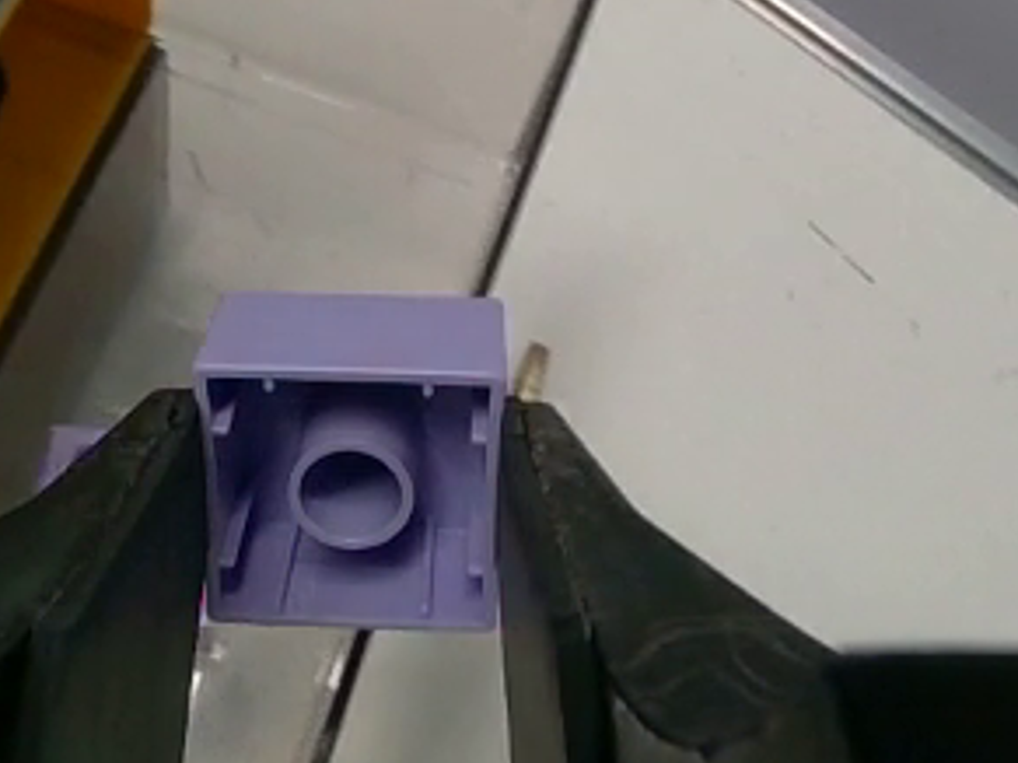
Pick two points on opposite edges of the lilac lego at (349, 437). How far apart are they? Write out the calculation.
Real size ~ 3.5 cm
Edge pixels: (343, 625), (354, 297)
Apparent size = sqrt((354 - 343)**2 + (625 - 297)**2) = 328 px
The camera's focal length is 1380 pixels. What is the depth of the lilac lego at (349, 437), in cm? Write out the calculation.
Depth = focal length * real size / apparent size = 1380 * 3.5 / 328 = 14.7 cm
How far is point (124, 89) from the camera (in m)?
0.29
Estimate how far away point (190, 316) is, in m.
0.36
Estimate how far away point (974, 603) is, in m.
0.35
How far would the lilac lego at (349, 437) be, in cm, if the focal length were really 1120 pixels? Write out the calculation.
Depth = focal length * real size / apparent size = 1120 * 3.5 / 328 = 12.0 cm
